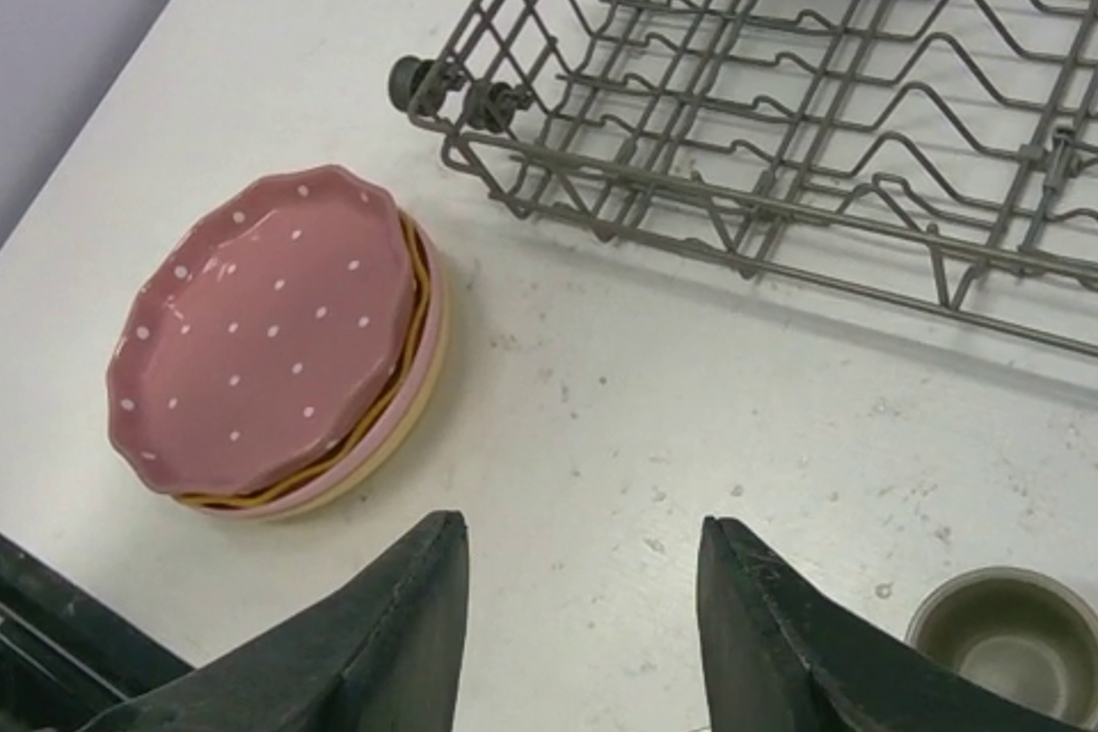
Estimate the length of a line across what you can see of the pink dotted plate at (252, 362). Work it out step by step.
Actual size ≈ 19.4 cm
Edges: (145, 481), (385, 192)
Size in pixels = √((385 - 145)² + (481 - 192)²) = 376 px
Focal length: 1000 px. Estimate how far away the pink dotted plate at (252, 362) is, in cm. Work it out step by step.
Depth = focal length × actual size / size in pixels = 1000 × 19.4 / 376 = 51.6 cm
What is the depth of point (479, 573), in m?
0.484
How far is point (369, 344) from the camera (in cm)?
49.7
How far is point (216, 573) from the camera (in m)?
0.545
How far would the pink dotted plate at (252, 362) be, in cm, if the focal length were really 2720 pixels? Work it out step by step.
Depth = focal length × actual size / size in pixels = 2720 × 19.4 / 376 = 140.3 cm
